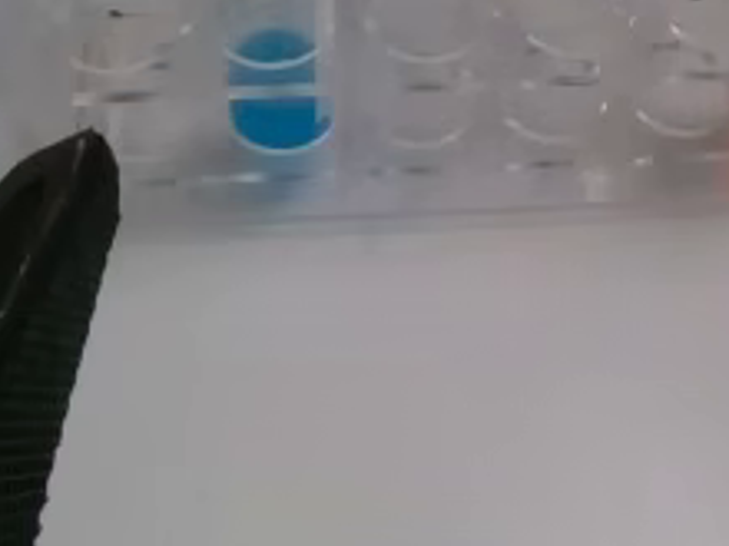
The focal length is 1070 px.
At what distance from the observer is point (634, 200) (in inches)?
12.24

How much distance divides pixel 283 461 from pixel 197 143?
8.6 cm

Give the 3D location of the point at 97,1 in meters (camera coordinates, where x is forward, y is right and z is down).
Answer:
(0.263, -0.065, -0.067)

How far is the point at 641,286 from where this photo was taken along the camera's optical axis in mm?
299

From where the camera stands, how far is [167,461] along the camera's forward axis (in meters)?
0.278

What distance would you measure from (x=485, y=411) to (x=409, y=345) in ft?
0.089

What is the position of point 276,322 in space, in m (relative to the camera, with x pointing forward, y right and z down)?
(0.295, -0.023, 0.013)

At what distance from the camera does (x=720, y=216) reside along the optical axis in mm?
309

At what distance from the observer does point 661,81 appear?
0.904 feet

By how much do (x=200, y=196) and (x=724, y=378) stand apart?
0.155 m

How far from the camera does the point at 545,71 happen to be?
266 millimetres

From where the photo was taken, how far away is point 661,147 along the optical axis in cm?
30.1

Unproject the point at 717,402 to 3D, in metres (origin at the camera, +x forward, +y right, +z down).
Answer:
(0.285, 0.095, 0.035)

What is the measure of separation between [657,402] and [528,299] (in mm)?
44

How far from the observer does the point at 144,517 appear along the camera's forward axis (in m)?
0.273

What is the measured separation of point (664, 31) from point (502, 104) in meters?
0.045

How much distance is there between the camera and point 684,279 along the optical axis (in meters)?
0.300
